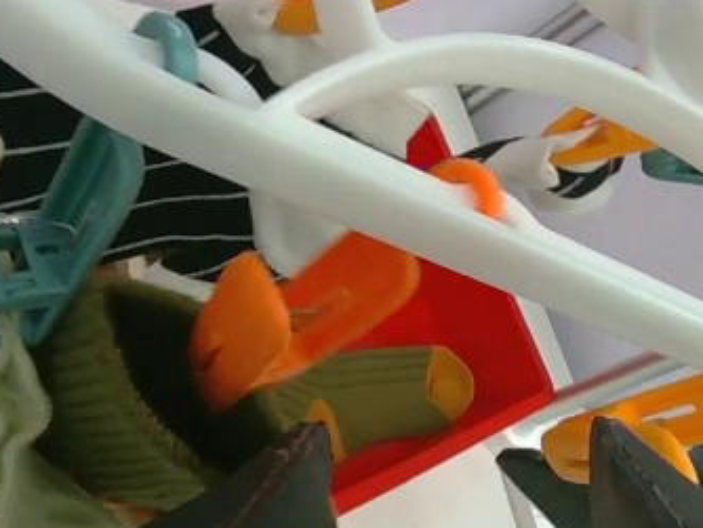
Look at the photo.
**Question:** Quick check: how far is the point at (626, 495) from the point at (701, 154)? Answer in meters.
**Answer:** The distance separating the point at (626, 495) and the point at (701, 154) is roughly 0.061m.

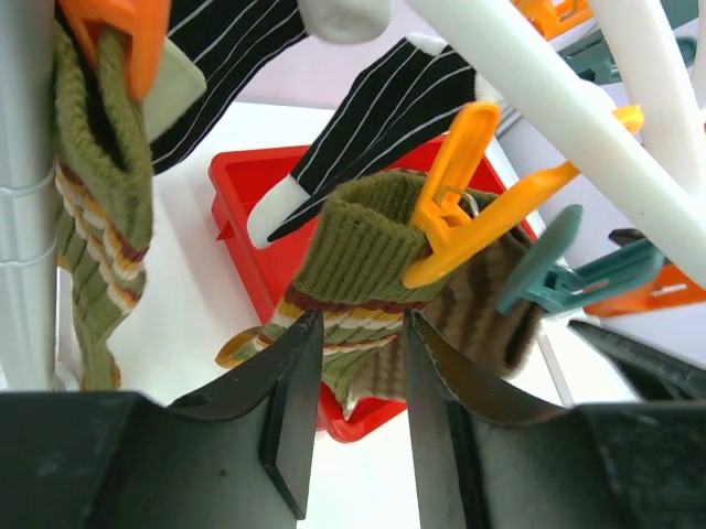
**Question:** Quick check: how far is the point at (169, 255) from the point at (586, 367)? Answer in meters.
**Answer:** The distance separating the point at (169, 255) and the point at (586, 367) is roughly 0.620m.

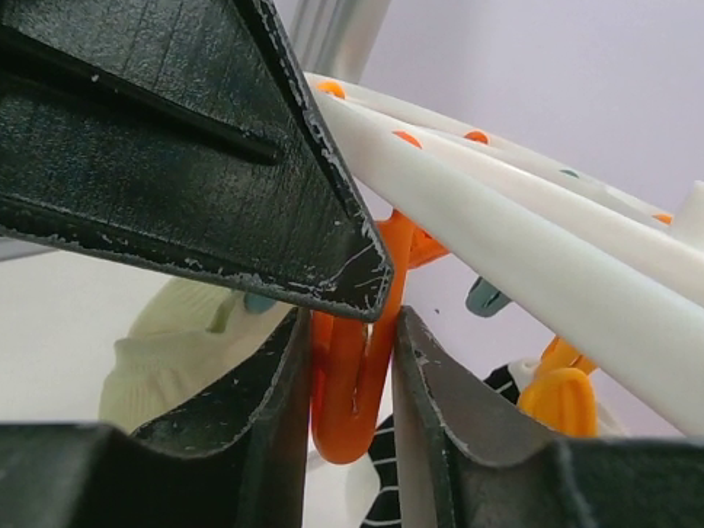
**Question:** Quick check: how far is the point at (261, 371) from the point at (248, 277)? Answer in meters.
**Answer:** The distance separating the point at (261, 371) and the point at (248, 277) is roughly 0.017m.

